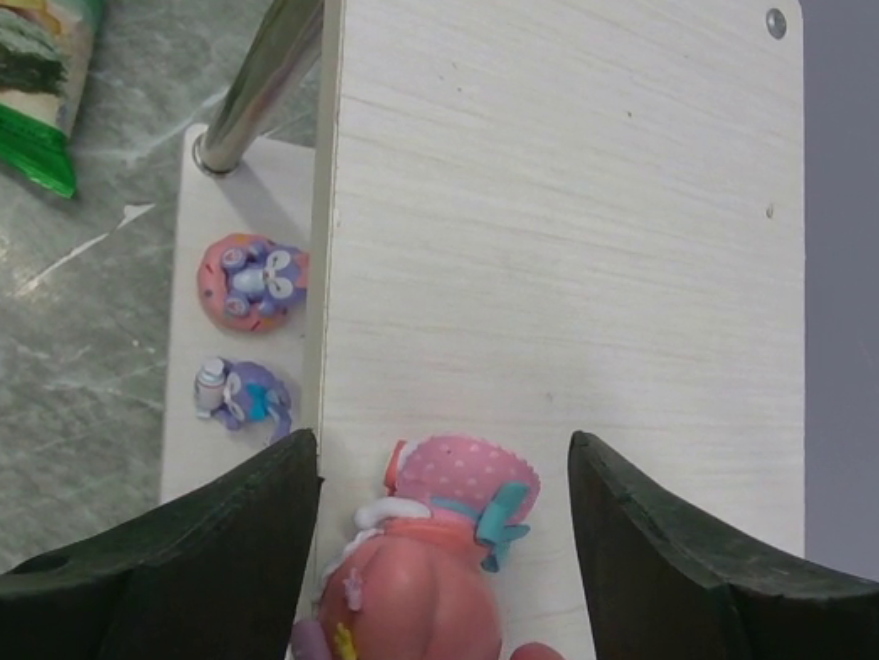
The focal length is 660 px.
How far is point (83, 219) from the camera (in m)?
0.440
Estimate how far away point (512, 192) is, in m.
0.193
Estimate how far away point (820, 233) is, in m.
0.439
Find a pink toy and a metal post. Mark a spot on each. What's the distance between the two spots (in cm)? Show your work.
Pink toy: pixel (403, 637), depth ≈ 12.0 cm
Metal post: pixel (287, 47), depth ≈ 27.6 cm
Gap in the image plane ≈ 19.3 cm
Depth gap = 27.6 - 12.0 = 15.6 cm
Distance = √(gap in the image plane² + depth gap²) = √(19.3² + 15.6²) = 24.8 cm
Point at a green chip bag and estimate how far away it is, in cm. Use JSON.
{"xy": [5, 32], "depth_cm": 36.1}
